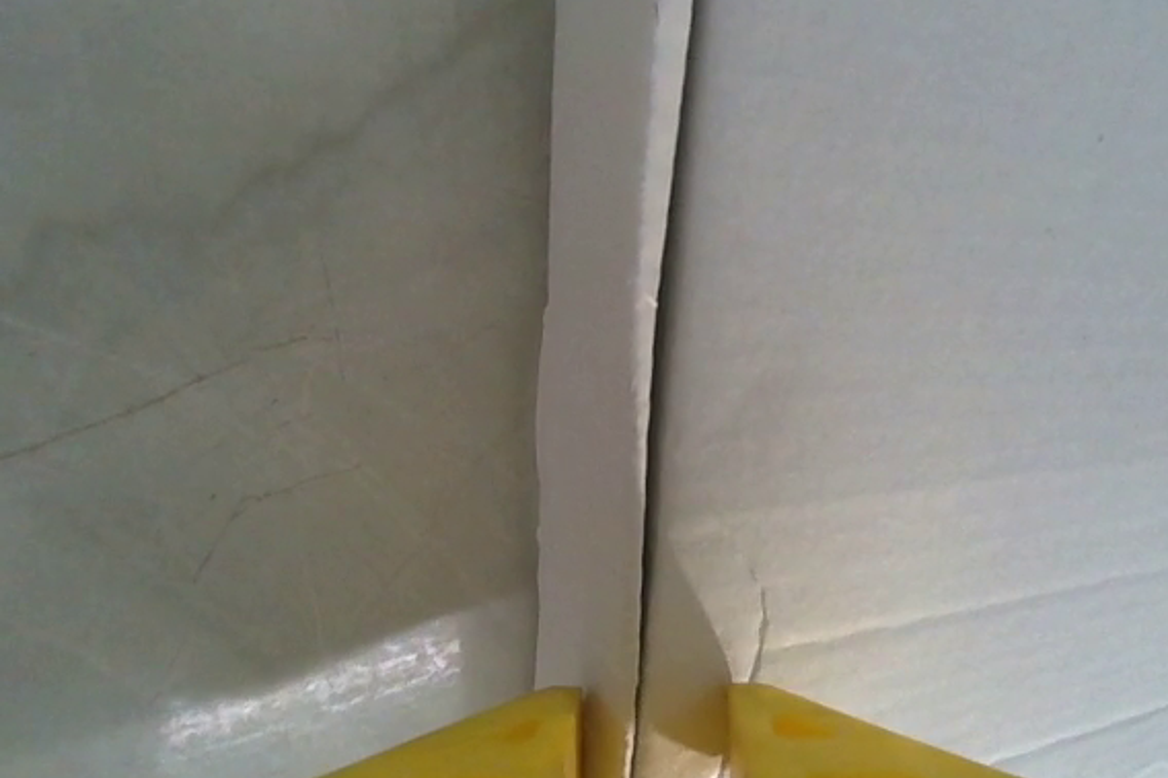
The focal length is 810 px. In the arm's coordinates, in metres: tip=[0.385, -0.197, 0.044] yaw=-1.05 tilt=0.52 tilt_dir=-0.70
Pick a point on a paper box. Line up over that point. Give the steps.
Paper box: pixel (607, 340)
Going straight down, the gripper lands at: (639, 714)
Gap right in the image ≈ 0.002 m
Gap up in the image ≈ 0.044 m
Image right, in the arm's axes = (cos(yaw), sin(yaw)) = (cos(-1.05), sin(-1.05)) = (0.498, -0.867)
Image up, in the arm's axes = (-sin(yaw), cos(yaw)) = (0.867, 0.498)
Move = gap right × image right + gap up × image up = 0.002 × (0.498, -0.867) + 0.044 × (0.867, 0.498) = (0.039, 0.020) m
New position = tip + move = (0.385, -0.197) + (0.039, 0.020) = (0.424, -0.177) m
Distance to move = √(0.039² + 0.020²) = 0.044 m
Lined up before the move (within 0.02 m)? 0.044 ≥ 0.02, so no
